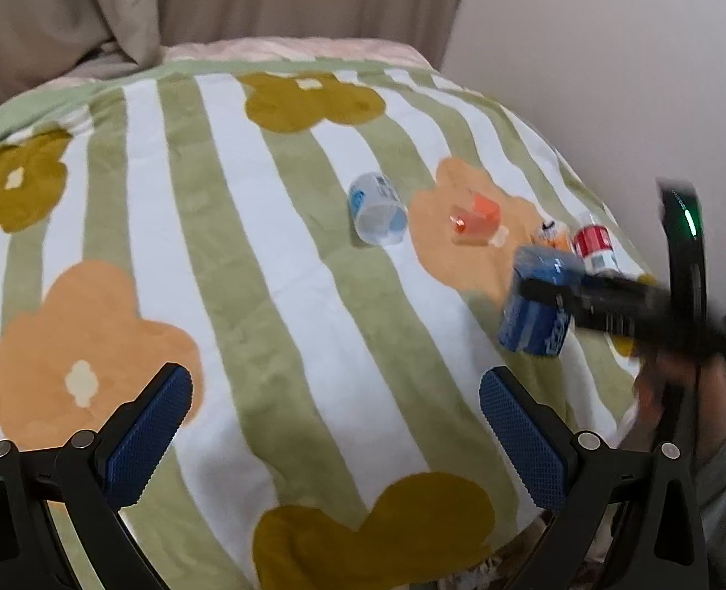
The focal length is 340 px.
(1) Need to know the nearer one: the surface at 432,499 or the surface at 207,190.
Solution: the surface at 432,499
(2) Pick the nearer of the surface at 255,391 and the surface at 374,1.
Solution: the surface at 255,391
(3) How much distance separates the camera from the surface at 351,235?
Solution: 39.3 cm
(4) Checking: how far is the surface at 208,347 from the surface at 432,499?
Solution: 24.3 cm
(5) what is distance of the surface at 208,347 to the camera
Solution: 28.9 cm
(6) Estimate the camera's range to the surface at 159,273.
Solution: 31.7 cm
